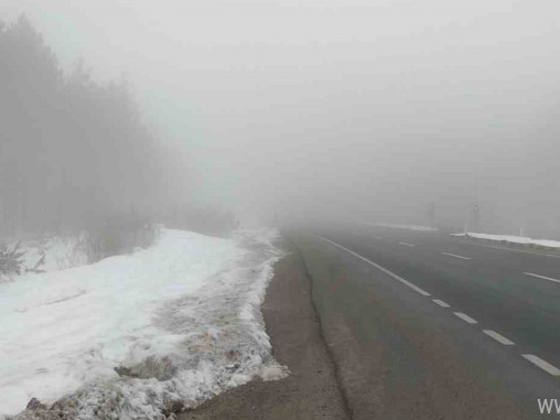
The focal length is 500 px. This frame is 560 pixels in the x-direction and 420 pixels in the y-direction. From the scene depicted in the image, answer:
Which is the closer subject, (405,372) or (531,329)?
(405,372)

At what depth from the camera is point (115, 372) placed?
5486mm

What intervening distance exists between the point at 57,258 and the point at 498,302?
1914 cm

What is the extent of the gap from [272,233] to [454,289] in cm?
2868

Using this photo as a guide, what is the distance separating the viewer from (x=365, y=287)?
1188cm

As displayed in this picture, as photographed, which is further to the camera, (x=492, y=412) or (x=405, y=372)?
(x=405, y=372)

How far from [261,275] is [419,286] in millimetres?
4549

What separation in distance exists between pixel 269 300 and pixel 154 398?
5536 millimetres

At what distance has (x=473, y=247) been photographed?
22.8m

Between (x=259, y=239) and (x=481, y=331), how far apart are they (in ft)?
76.5

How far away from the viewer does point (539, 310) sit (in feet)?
26.7

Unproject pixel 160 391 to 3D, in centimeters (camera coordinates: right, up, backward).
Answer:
(-113, -176, -506)

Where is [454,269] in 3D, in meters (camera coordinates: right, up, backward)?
(5.26, -1.82, -14.50)

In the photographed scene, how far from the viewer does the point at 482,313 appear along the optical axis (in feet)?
26.8

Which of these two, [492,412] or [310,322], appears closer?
[492,412]

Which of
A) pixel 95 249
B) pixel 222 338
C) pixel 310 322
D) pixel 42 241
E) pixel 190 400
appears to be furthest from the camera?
pixel 42 241

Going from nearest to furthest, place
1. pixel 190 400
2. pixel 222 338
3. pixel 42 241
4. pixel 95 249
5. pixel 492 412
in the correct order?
pixel 492 412 → pixel 190 400 → pixel 222 338 → pixel 95 249 → pixel 42 241

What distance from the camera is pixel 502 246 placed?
2303 centimetres

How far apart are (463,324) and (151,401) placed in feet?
15.6

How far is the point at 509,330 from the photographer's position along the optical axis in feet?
22.7

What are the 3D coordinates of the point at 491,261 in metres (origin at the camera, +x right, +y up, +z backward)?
(7.21, -1.81, -16.29)

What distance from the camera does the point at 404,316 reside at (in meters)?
8.32

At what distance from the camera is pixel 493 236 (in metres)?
28.9
